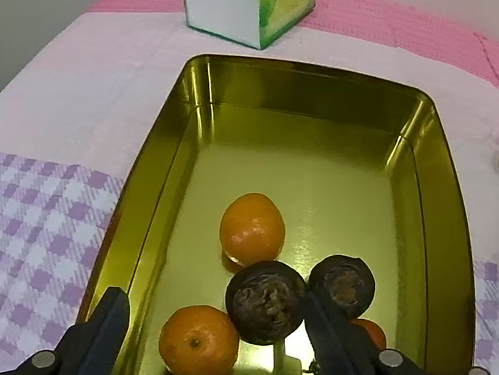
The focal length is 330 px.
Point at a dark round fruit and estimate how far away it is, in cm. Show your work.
Location: (264, 294)
Edge pixels: (231, 319), (304, 283)
Apparent size = sqrt((304 - 231)^2 + (319 - 283)^2) = 81 px
Physical size ≈ 3.9 cm
Distance from the camera = focal length * physical size / apparent size = 330 * 3.9 / 81 = 15.9 cm
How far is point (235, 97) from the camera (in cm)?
23.6
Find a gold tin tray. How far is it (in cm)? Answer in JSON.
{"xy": [350, 154], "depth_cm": 21.8}
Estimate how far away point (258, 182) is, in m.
0.21
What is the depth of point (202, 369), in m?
0.13
